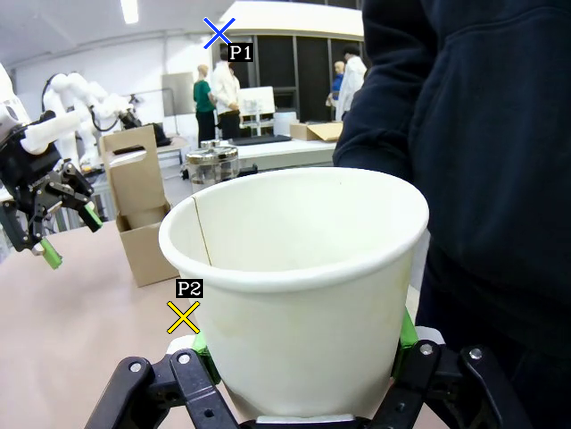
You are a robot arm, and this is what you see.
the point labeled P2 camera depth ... 15 inches
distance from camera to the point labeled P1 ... 214 inches
